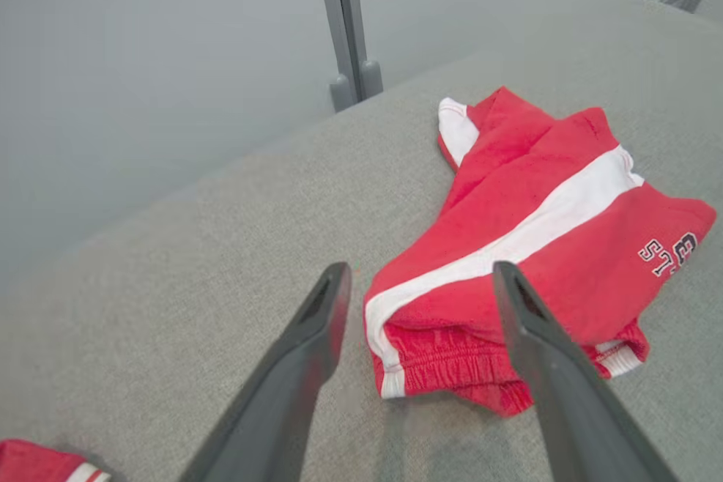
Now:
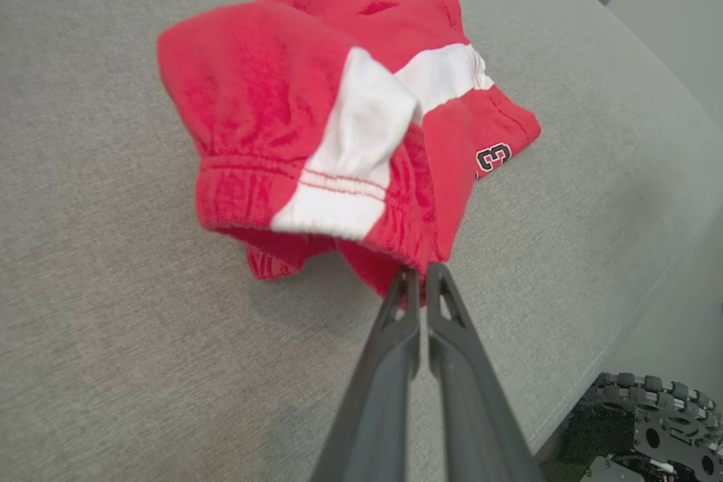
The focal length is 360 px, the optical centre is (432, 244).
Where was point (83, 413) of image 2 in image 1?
out of view
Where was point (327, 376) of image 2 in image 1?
out of view
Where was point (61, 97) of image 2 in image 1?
hidden
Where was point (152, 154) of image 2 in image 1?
hidden
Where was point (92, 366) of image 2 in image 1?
out of view
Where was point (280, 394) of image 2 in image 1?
out of view
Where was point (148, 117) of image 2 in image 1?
hidden
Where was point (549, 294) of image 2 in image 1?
out of view
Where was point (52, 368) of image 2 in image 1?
out of view
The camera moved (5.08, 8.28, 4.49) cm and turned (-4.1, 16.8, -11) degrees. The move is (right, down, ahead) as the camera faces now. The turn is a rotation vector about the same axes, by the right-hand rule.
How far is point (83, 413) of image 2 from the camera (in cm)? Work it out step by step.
Match in image 1: out of view, so can't triangulate
Depth by eye: about 13.1 cm
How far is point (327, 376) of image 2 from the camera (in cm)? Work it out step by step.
Match in image 1: out of view, so can't triangulate
Depth by eye: about 17.2 cm
